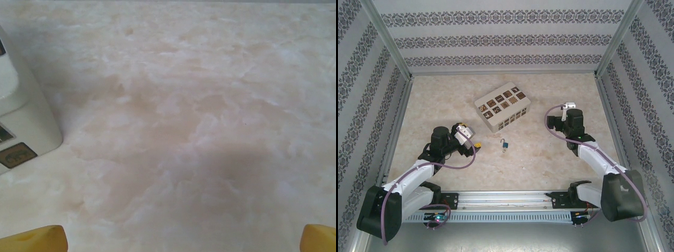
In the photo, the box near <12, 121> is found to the left of the gripper.
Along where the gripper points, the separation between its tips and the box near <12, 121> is 11.8 centimeters.
